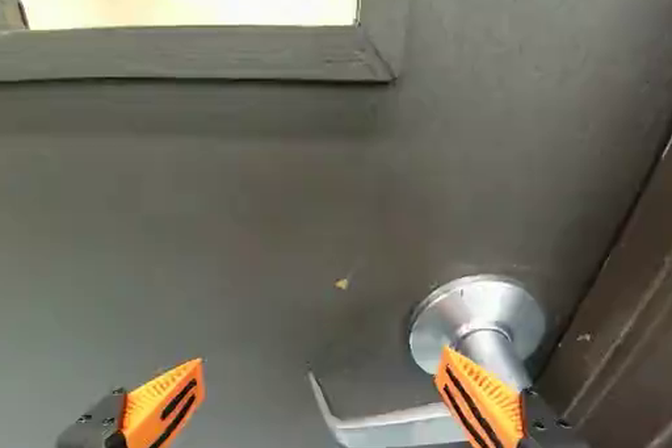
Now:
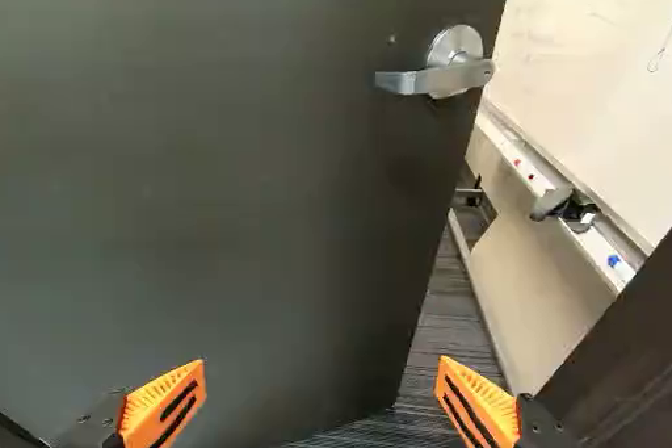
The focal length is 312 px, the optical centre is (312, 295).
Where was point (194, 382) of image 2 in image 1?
on the gripper
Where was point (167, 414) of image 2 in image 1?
on the gripper
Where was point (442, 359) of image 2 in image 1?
moved
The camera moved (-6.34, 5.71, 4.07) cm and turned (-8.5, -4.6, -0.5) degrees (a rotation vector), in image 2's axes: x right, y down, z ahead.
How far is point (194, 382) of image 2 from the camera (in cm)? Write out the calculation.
Same point in image 1: it moves with the camera, so can't triangulate
Depth ≈ 17.1 cm
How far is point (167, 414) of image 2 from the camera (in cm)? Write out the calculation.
Same point in image 1: it moves with the camera, so can't triangulate
Depth ≈ 14.8 cm
